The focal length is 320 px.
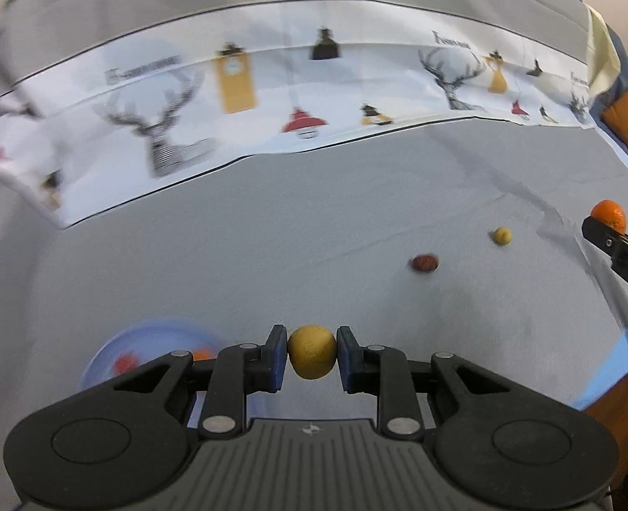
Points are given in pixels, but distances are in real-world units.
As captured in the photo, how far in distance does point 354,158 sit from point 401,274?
0.217 m

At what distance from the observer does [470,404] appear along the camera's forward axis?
6.3cm

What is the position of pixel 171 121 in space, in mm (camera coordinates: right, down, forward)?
(-250, -236, 474)

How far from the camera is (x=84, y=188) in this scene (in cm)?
42.1

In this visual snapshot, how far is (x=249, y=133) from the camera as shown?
19.88 inches

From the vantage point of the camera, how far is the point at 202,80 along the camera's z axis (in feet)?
1.518

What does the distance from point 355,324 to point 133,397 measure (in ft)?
0.944

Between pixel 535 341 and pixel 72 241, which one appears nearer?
pixel 535 341

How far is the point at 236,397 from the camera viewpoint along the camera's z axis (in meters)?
0.071

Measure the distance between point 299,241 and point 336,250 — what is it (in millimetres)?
48

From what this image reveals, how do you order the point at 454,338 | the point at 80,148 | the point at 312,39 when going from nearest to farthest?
the point at 454,338 → the point at 80,148 → the point at 312,39

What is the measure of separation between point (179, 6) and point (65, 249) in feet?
1.404

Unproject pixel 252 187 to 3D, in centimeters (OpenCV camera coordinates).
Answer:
(-9.0, -9.8, 44.0)

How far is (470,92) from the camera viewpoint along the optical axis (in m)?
0.612

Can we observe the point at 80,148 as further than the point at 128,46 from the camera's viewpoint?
Yes

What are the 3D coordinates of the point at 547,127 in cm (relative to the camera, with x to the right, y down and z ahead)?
(64.3, -35.2, 63.2)

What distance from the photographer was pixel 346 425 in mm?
61

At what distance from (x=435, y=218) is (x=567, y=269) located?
0.802ft

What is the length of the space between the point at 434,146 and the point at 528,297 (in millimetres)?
310

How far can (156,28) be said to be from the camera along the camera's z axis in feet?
1.218

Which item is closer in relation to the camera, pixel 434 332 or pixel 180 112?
pixel 434 332

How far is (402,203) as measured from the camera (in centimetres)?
43.7

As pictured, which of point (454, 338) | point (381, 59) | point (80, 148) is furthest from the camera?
point (381, 59)
